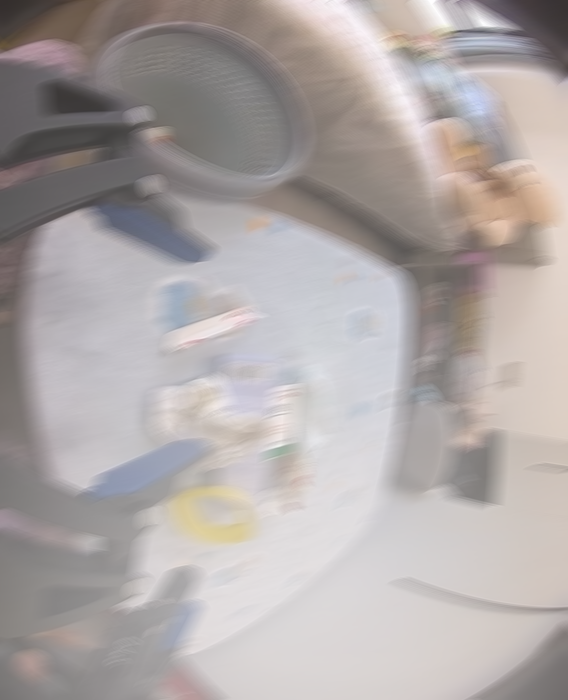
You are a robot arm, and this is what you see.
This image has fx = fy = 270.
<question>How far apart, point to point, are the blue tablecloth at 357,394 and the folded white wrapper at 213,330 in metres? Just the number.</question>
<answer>0.305</answer>
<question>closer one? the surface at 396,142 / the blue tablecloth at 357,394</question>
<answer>blue tablecloth at 357,394</answer>
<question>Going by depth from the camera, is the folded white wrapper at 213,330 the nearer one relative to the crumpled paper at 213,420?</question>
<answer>no</answer>
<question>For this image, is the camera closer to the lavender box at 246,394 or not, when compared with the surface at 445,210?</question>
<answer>yes</answer>
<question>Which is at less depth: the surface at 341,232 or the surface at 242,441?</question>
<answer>surface at 242,441</answer>
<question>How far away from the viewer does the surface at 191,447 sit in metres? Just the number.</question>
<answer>0.110</answer>
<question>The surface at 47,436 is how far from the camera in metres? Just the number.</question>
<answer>0.138</answer>
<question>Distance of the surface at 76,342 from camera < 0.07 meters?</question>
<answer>no</answer>
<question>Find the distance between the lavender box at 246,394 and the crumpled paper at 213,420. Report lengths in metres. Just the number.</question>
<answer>0.048</answer>
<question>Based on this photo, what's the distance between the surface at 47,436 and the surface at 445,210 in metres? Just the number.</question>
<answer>1.346</answer>
